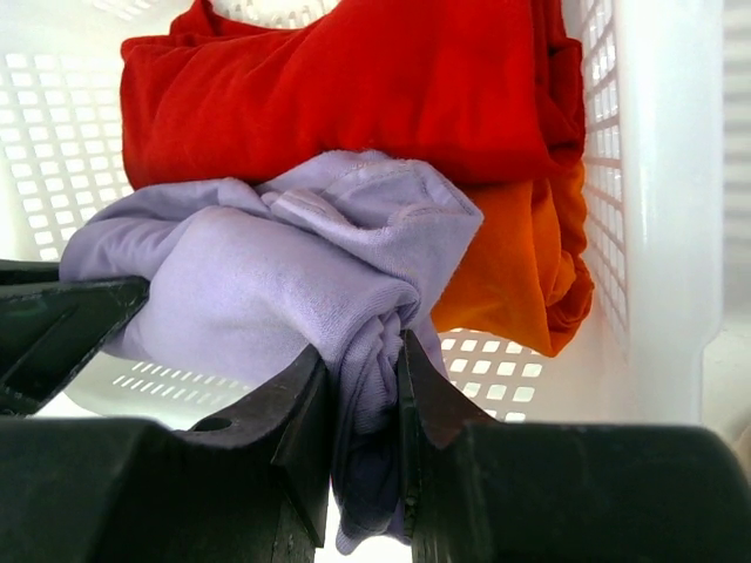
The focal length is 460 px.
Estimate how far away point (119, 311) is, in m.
0.234
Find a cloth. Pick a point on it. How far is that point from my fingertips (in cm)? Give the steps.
Where the fingertips would meet: pixel (368, 336), depth ≈ 14.9 cm
Cloth: pixel (335, 257), depth ≈ 14.2 cm
Ahead = object depth − fingertip depth = 14.2 − 14.9 = -0.7 cm
Right of the fingertips ≈ -1.0 cm
Down from the fingertips ≈ -2.5 cm
Distance = √(ahead² + right² + down²) = √((-0.7)² + (-1.0)² + (-2.5)²) = 2.8 cm
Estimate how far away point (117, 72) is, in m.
0.306
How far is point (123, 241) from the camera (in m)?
0.226
